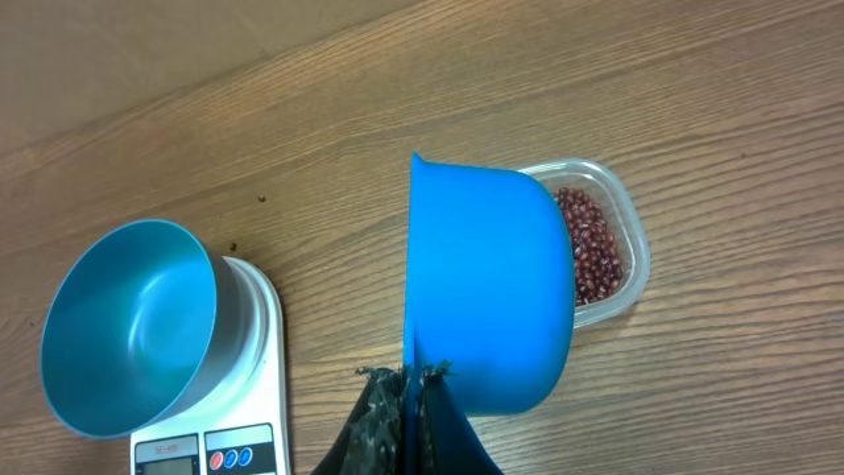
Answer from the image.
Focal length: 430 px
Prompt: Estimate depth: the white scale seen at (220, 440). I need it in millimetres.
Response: 364 millimetres

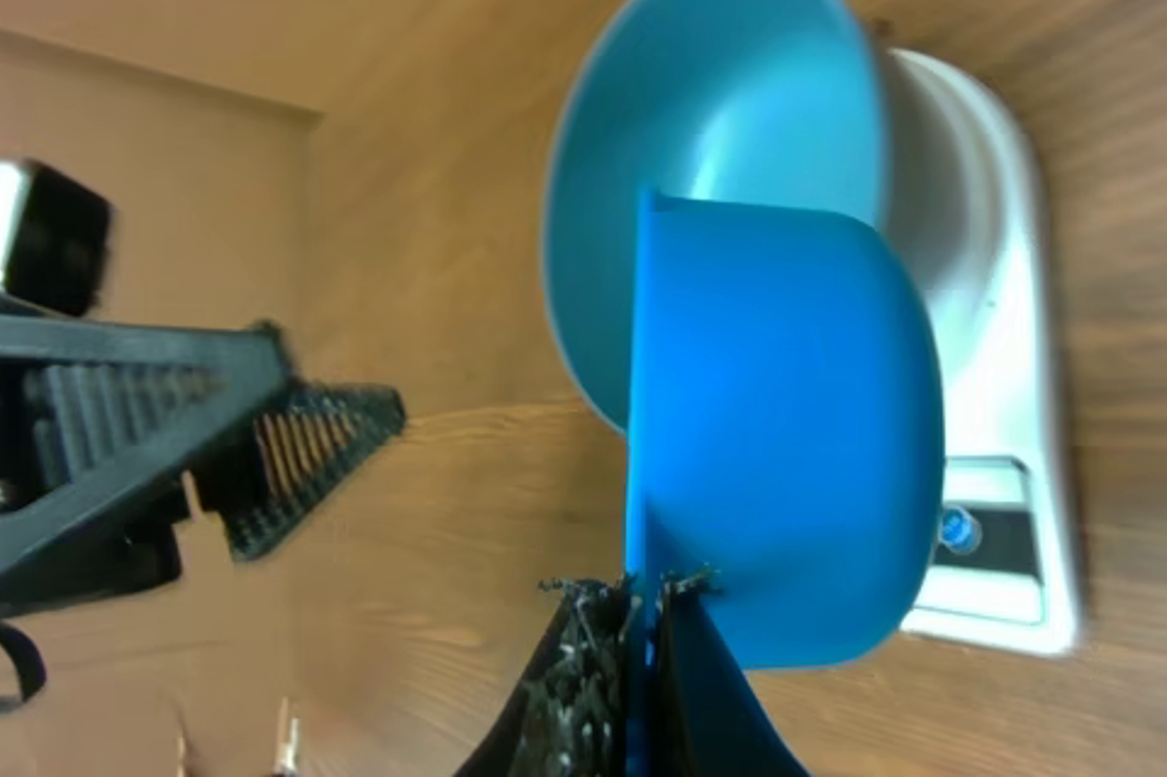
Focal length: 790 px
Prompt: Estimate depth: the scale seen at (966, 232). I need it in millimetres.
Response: 253 millimetres

